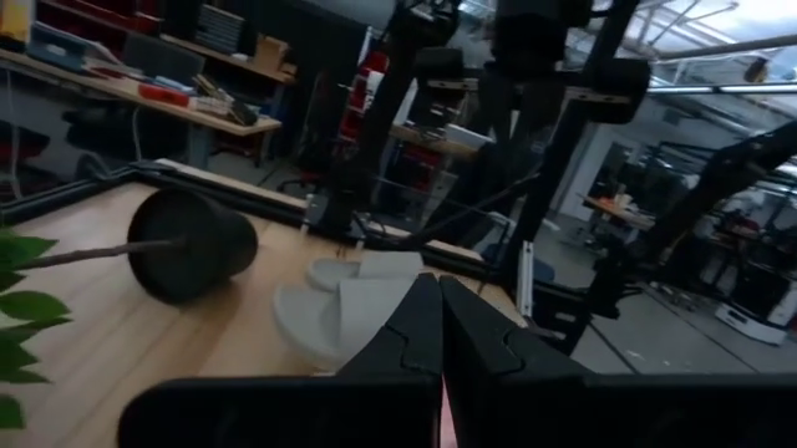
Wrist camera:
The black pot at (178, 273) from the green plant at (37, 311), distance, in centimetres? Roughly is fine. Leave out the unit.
20
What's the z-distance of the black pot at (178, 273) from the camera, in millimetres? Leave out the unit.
441
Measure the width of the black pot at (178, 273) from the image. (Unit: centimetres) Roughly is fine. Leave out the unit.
12
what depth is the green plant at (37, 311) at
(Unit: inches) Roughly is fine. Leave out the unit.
10
